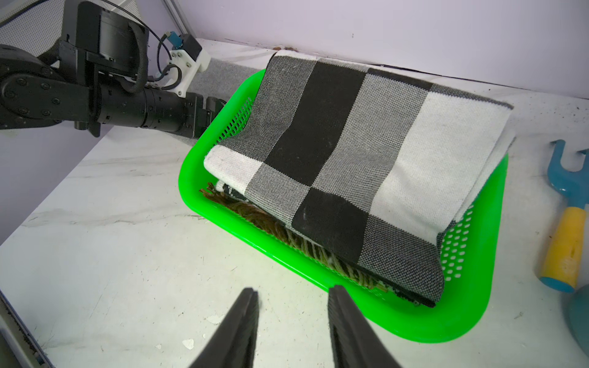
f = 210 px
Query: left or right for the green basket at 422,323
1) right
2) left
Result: 1
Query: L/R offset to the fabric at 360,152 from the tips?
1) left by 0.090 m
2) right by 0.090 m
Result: 2
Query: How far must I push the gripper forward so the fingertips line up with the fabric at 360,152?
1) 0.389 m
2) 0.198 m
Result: 2
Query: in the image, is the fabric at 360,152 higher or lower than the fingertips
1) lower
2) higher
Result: 2
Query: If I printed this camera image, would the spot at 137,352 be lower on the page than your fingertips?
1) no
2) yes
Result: 2
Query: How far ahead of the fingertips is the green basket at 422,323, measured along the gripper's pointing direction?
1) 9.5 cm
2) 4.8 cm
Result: 2
